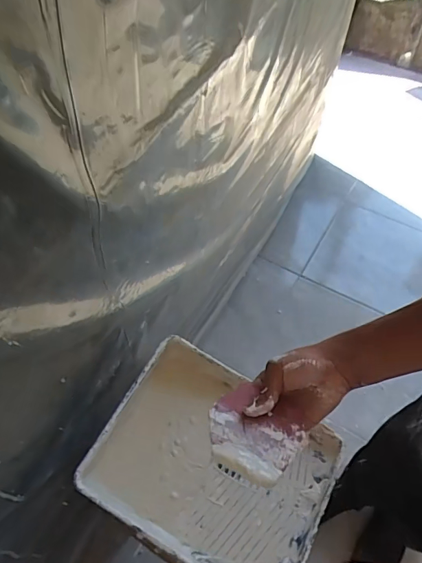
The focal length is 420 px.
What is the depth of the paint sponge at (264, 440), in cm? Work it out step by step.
Edge pixels: (214, 403), (285, 469)
Real size ≈ 10.0 cm
Apparent size = √((285 − 214)² + (469 − 403)²) = 97 px
Distance = focal length × real size ÷ apparent size = 420 × 10.0 ÷ 97 = 43.3 cm
